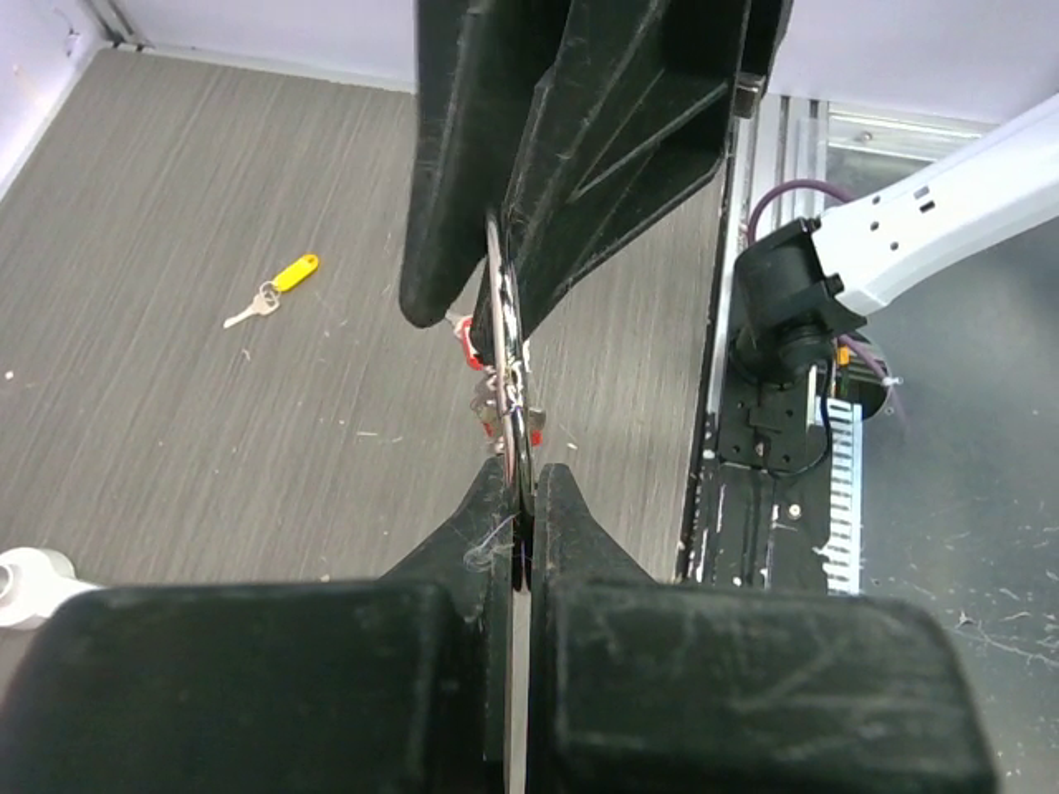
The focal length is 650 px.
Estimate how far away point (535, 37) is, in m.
0.127
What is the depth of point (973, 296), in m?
0.581
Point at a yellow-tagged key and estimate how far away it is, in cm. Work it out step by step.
Position in the image: (303, 268)
Edges: (275, 289), (316, 256)
Apparent size = sqrt((316 - 275)^2 + (289 - 256)^2) = 53 px
True size: about 4.8 cm
Depth = focal length * true size / apparent size = 650 * 4.8 / 53 = 58.9 cm
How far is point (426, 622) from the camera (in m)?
0.039
